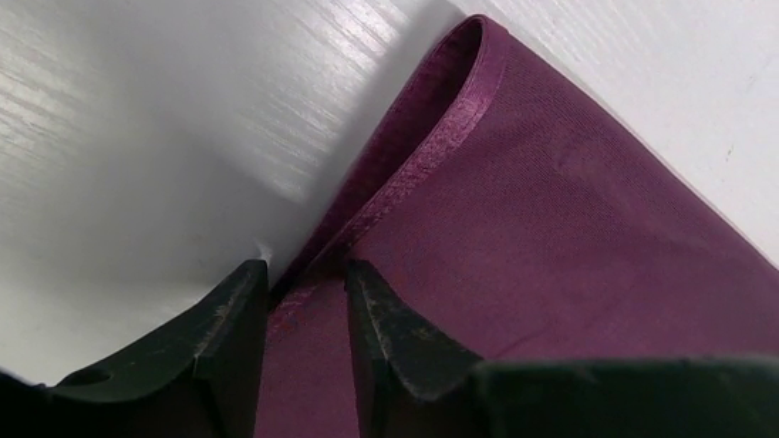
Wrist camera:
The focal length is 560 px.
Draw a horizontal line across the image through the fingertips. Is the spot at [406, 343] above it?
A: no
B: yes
A
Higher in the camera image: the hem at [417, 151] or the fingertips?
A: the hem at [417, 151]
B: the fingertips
A
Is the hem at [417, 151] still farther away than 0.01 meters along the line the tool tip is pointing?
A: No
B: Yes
B
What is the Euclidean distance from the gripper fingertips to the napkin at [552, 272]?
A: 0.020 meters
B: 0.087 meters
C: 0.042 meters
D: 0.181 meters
B
